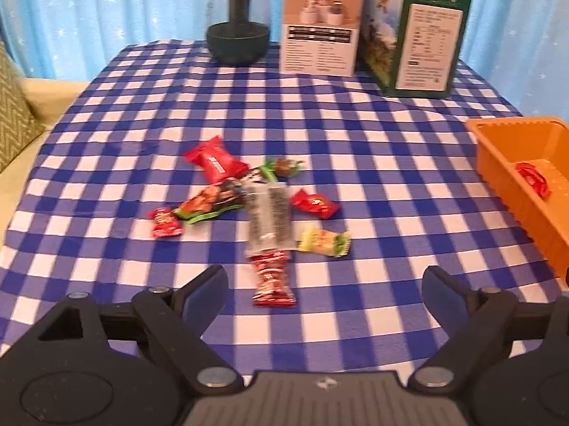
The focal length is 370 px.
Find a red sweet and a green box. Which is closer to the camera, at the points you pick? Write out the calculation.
Red sweet: at (315, 204), depth ≈ 38.0 cm
Green box: at (414, 18), depth ≈ 52.6 cm
Compare the depths: 38.0 < 52.6
Answer: red sweet
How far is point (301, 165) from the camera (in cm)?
45.0
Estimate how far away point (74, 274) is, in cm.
28.9
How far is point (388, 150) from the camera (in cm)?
49.2
